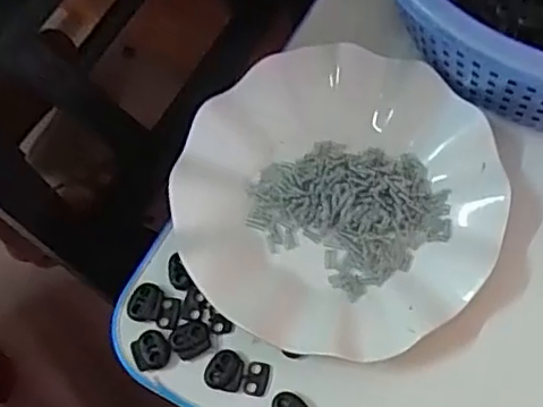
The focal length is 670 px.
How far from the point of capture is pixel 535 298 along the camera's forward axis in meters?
0.36

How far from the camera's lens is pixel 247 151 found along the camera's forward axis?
401mm

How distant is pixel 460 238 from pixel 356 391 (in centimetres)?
10.2

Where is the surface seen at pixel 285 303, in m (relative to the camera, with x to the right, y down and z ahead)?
(0.008, 0.055, 0.362)

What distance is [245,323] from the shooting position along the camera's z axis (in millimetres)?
355

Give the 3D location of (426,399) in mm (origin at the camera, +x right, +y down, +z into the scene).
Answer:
(82, 104, 338)

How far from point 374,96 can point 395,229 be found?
90 millimetres

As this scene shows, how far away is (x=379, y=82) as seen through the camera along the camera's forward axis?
41.1 cm

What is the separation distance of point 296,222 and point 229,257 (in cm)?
4.3

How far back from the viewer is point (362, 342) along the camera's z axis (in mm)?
336

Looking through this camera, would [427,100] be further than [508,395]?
Yes

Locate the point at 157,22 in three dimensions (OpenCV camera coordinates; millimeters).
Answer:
(-211, -342, 1340)

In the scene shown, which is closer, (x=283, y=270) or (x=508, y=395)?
(x=508, y=395)

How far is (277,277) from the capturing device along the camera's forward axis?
371 mm

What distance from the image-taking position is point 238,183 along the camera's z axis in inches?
15.51

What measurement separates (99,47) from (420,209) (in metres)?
0.29

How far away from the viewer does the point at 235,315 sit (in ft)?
1.17

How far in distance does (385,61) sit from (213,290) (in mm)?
174

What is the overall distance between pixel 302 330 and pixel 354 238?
6.1cm

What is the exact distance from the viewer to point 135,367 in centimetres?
36.4
